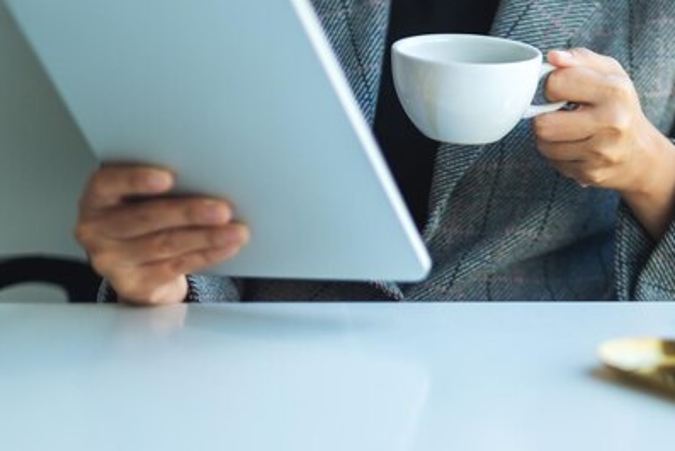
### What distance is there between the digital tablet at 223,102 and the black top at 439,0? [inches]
Around 18.3 inches

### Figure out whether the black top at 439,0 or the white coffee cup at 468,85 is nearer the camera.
The white coffee cup

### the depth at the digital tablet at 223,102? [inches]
Around 51.2 inches

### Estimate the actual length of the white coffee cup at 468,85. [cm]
Around 11.2 centimeters

